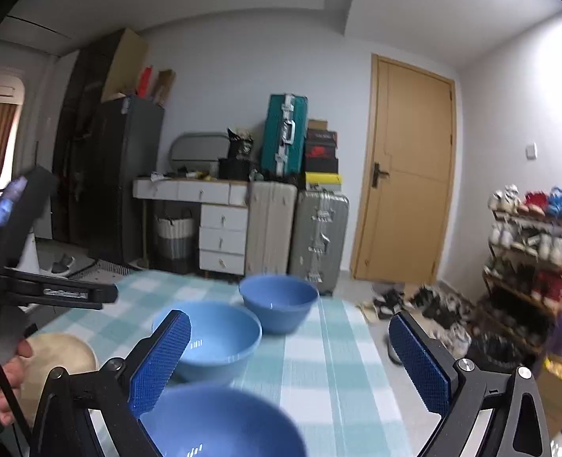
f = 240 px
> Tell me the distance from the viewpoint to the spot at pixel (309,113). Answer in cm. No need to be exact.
193
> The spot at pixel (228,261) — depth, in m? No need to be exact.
1.69
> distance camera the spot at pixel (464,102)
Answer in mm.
1671
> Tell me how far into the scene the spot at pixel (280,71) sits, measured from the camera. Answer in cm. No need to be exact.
188
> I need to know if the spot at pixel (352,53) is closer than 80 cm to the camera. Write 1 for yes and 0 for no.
0
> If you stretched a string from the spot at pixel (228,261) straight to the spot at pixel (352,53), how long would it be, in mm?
2156
